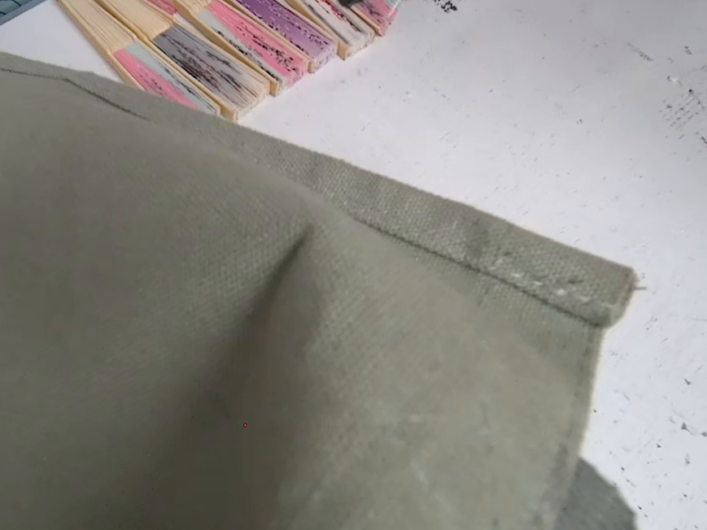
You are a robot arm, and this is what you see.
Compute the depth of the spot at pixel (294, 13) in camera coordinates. 44.2 centimeters
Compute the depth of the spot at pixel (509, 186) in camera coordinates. 39.3 centimeters
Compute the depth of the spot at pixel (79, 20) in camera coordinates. 42.0 centimeters
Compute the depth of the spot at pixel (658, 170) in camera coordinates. 41.1 centimeters
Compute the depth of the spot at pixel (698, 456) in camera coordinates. 32.1 centimeters
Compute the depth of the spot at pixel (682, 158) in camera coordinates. 41.7 centimeters
